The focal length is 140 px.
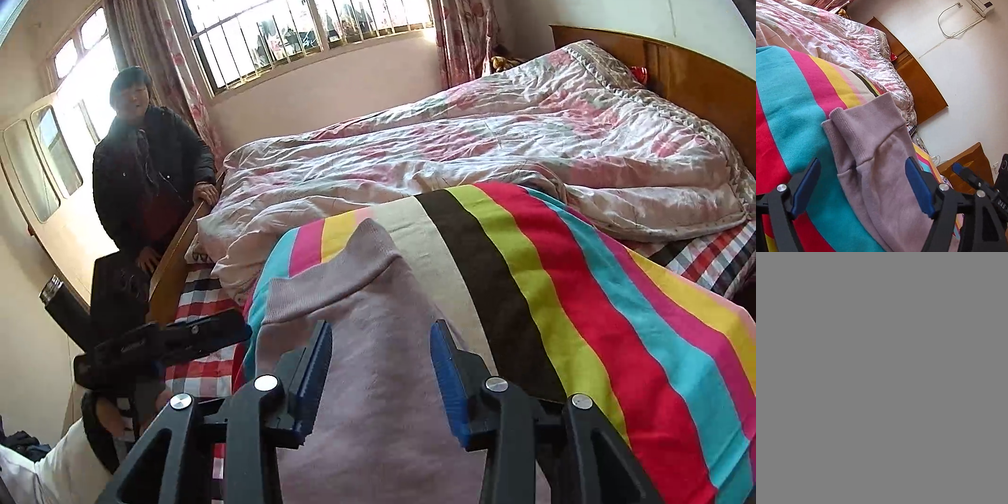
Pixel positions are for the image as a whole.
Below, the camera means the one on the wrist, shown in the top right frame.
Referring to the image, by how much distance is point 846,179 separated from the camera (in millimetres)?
139

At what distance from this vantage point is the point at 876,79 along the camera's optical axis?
114.0cm

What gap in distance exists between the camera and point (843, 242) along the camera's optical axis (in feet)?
0.341

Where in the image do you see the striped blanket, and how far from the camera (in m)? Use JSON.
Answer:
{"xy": [777, 120], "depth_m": 0.109}

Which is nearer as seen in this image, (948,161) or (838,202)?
(838,202)

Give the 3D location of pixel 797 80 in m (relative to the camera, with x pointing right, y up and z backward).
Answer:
(-0.103, 0.057, -0.144)

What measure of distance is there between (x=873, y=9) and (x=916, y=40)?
80.3 centimetres

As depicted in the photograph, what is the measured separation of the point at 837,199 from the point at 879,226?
57 mm

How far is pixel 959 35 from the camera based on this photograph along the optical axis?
1.278 metres

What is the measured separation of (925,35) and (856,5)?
3.843 feet

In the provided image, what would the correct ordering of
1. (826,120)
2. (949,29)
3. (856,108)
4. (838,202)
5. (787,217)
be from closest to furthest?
1. (787,217)
2. (838,202)
3. (826,120)
4. (856,108)
5. (949,29)

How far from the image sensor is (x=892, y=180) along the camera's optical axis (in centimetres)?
17.6

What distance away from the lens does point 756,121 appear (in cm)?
9.6

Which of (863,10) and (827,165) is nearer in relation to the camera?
(827,165)

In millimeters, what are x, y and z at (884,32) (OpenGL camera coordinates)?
(63, 1123, -1427)

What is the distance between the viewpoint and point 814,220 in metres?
0.099

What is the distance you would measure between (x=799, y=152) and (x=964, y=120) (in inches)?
69.20

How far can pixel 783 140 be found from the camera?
0.106m
